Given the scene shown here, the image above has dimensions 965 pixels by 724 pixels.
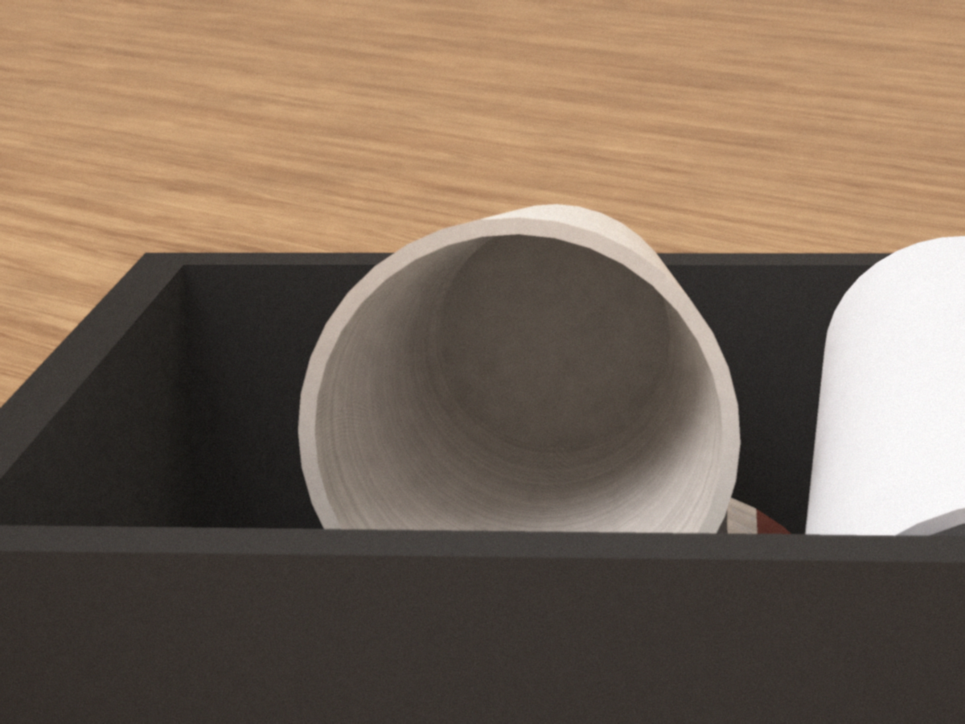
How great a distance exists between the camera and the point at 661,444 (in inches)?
19.54

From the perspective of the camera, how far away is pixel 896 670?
0.382 metres

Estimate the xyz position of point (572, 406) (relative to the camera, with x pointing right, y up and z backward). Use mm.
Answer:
(19, -10, -529)

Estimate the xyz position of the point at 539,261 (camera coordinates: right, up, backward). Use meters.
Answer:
(0.012, 0.022, -0.523)

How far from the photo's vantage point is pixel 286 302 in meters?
0.571

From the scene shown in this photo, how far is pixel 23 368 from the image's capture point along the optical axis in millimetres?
924

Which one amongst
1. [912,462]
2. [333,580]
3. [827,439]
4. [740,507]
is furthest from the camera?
[740,507]

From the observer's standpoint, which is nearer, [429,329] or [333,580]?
[333,580]

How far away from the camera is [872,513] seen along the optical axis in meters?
0.408

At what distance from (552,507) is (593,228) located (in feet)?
0.260

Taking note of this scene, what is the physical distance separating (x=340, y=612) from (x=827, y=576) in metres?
0.077

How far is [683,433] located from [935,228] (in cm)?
65.4

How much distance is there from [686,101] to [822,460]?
997mm

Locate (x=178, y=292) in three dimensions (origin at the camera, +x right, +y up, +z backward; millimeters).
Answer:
(-70, 16, -566)

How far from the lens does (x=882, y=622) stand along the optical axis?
38.0 cm

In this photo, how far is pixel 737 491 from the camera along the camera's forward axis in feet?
1.884

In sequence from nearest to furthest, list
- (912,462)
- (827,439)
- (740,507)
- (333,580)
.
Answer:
(333,580)
(912,462)
(827,439)
(740,507)

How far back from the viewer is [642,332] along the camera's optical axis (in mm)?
524

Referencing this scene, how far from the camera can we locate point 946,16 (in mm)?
1733

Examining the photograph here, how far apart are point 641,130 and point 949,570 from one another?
0.986 metres

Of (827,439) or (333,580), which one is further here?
(827,439)

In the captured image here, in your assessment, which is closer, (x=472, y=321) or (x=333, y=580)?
(x=333, y=580)
